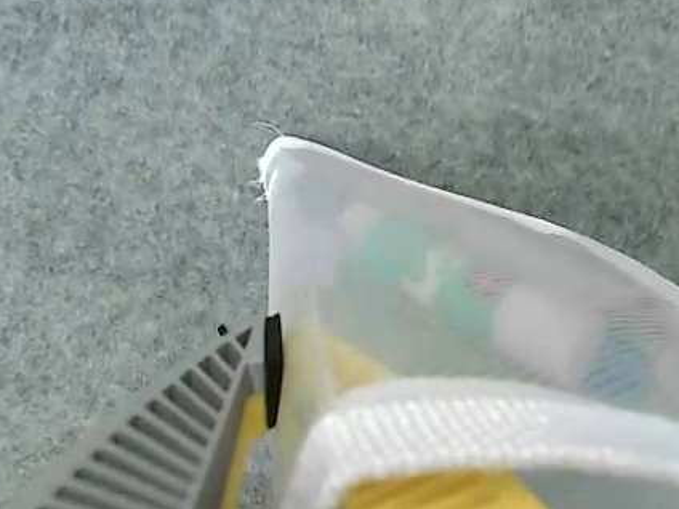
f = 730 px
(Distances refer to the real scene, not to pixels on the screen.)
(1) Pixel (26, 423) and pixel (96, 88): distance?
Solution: 12.1 centimetres
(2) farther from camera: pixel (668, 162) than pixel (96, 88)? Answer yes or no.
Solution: yes
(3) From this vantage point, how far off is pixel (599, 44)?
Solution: 29.7 centimetres
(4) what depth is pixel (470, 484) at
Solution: 9.3 centimetres
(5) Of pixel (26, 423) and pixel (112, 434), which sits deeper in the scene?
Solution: pixel (26, 423)
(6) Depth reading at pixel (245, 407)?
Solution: 11.6 centimetres
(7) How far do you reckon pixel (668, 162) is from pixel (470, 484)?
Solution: 25.1 centimetres
